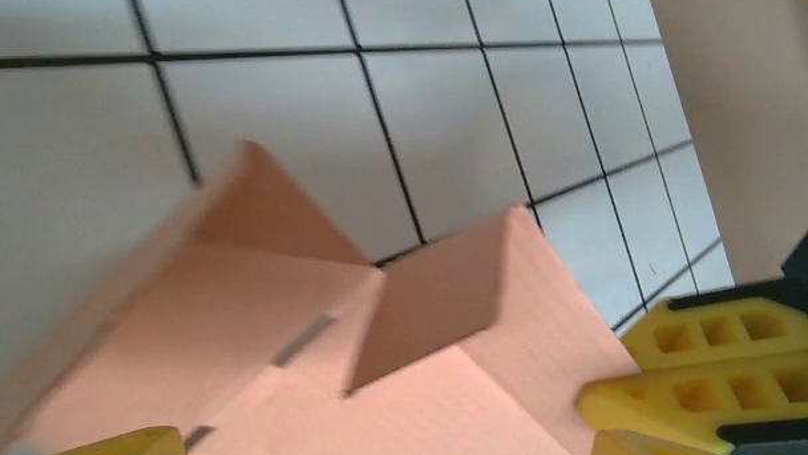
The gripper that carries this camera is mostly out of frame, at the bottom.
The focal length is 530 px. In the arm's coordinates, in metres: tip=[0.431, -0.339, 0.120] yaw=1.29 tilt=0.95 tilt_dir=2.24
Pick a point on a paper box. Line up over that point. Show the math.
Paper box: at (380, 422)
Going straight down, the gripper lands at: (232, 436)
Error right in the picture ≈ 0.038 m
Error up in the picture ≈ 0.004 m
Picture right, in the arm's axes = (cos(yaw), sin(yaw)) = (cos(1.29), sin(1.29)) = (0.277, 0.961)
Picture up, in the arm's axes = (-sin(yaw), cos(yaw)) = (-0.961, 0.277)
Move = error right × picture right + error up × picture up = 0.038 × (0.277, 0.961) + 0.004 × (-0.961, 0.277) = (0.007, 0.038) m
Target = tip + move = (0.431, -0.339) + (0.007, 0.038) = (0.438, -0.301) m
Distance to move = √(0.007² + 0.038²) = 0.039 m
Lined up before moving (within 0.02 m)? 0.039 ≥ 0.02, so no
